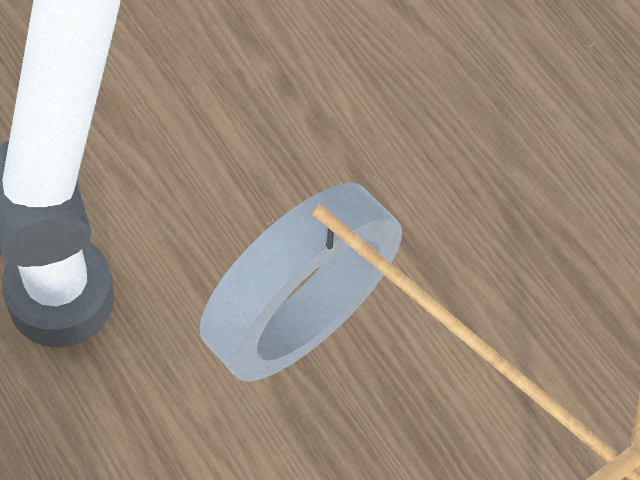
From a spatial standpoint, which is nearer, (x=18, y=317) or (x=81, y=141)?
(x=81, y=141)

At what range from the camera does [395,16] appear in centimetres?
109.7

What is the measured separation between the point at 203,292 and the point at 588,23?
0.353 meters

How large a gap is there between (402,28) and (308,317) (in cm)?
41.2

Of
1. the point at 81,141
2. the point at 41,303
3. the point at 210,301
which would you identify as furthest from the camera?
the point at 41,303

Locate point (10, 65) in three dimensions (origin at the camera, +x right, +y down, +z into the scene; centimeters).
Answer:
(-21.9, -12.3, 106.5)

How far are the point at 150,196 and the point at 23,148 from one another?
0.231 m

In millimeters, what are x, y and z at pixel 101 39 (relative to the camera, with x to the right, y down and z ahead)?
(-105, -96, 720)

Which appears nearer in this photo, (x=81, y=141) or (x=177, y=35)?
(x=81, y=141)

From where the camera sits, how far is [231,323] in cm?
66.0

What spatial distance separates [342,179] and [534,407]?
205 mm

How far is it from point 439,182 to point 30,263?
30.4cm

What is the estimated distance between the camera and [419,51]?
3.552ft

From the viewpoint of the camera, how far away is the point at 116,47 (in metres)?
1.075

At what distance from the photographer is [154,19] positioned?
3.568ft

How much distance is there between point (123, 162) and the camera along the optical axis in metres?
1.030

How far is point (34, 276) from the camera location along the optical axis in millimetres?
905

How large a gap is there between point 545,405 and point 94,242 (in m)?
0.435

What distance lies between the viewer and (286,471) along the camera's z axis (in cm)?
93.1

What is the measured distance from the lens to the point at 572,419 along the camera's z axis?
0.652 metres

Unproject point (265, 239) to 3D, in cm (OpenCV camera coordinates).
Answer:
(-2.4, 0.0, 65.3)

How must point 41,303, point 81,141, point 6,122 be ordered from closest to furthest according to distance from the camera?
point 81,141 → point 41,303 → point 6,122

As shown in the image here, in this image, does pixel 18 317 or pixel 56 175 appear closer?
pixel 56 175
